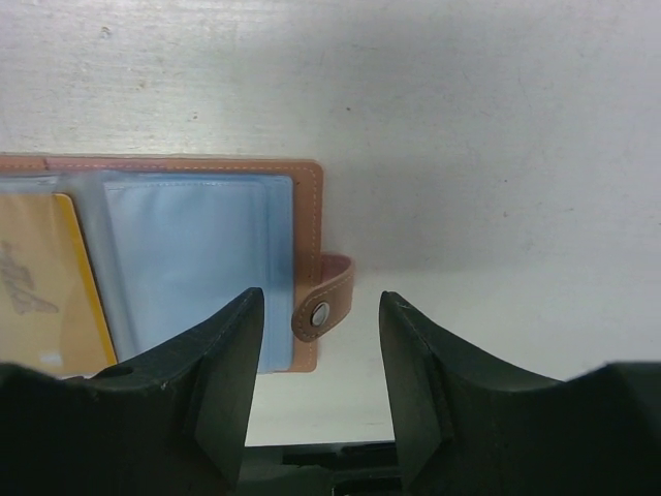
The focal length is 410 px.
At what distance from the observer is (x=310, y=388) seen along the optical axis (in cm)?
21.1

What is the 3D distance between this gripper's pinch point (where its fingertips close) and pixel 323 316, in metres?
0.03

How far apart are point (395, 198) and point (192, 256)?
3.42 inches

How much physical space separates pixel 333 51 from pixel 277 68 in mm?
20

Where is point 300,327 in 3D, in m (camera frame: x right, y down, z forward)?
(-0.012, 0.034, 0.172)

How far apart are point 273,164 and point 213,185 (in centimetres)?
2.4

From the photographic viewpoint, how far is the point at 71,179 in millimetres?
150

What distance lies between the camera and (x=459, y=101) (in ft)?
0.49

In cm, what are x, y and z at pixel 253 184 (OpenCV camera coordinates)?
(-2.9, -2.4, 15.7)

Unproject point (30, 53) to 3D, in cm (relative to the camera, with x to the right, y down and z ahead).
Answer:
(-9.7, -6.3, 13.1)

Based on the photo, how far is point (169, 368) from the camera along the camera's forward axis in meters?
0.07

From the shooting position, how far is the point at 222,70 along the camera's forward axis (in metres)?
0.14

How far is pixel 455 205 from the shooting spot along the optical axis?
0.17m

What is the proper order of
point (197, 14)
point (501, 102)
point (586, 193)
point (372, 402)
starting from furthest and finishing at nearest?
1. point (372, 402)
2. point (586, 193)
3. point (501, 102)
4. point (197, 14)

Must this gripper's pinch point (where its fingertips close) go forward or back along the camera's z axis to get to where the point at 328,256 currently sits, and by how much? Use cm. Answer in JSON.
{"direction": "forward", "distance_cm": 2.6}

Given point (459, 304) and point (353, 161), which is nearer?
point (353, 161)

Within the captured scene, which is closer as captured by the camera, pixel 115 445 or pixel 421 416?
pixel 115 445

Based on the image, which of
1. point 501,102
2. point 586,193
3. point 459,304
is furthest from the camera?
point 459,304

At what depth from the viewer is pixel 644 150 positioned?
0.17 m

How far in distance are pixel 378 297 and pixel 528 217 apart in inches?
2.92

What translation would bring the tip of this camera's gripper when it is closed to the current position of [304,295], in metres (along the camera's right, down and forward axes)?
(-0.008, 0.002, 0.028)

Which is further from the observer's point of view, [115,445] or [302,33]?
[302,33]

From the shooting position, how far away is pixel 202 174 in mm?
154

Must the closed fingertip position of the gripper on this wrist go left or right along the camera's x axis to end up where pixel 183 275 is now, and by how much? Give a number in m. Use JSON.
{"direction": "left", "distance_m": 0.059}

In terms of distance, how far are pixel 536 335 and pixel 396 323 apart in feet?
0.44

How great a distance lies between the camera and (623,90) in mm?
153

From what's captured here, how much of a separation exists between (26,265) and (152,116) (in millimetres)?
80
